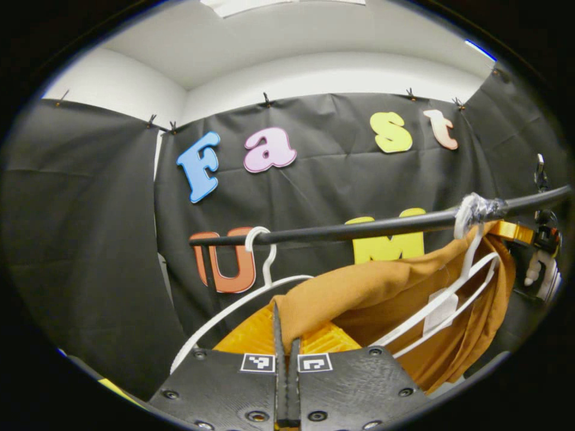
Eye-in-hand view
[INFO] brown garment pixel: (384, 294)
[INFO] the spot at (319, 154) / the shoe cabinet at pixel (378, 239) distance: can't see any shoe cabinet
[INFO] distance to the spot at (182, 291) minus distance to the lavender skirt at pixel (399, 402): not in this picture
[INFO] pixel of the black rail: (360, 227)
[INFO] spatial distance the spot at (386, 280) to the spot at (291, 161): 0.628 meters
